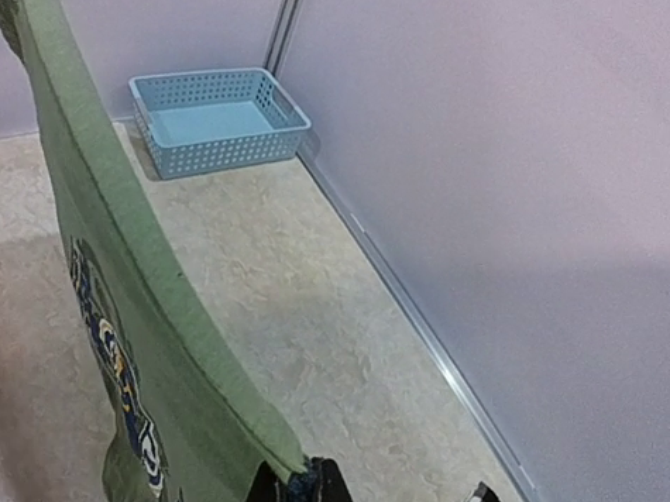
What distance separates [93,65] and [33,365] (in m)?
0.554

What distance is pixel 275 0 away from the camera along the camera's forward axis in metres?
0.869

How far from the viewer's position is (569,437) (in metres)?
0.580

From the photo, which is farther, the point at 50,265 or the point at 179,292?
the point at 50,265

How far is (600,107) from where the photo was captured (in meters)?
0.473

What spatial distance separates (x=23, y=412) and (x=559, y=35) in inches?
30.35

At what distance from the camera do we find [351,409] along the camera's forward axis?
2.049 ft

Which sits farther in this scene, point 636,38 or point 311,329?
point 311,329

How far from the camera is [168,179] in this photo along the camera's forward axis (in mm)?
772

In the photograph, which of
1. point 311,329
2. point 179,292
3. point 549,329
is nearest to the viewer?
point 179,292

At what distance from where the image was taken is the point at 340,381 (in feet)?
2.118

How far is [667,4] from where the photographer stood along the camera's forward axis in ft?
1.217

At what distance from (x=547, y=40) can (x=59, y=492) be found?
30.09 inches

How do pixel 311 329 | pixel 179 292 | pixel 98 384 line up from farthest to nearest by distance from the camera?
pixel 311 329, pixel 98 384, pixel 179 292

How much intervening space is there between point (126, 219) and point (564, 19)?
21.74 inches

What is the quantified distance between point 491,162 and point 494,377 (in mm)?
310

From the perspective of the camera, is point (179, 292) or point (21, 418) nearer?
point (179, 292)

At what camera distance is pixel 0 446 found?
423mm

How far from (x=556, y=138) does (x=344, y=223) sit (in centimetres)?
41.5

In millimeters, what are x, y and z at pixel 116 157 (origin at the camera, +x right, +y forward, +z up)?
(-58, 118, 25)

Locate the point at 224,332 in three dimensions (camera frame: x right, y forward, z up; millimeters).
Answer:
(-148, 633, -110)

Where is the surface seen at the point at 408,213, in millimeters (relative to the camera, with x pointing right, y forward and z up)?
(117, 761, 59)

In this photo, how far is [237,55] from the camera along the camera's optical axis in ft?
3.055
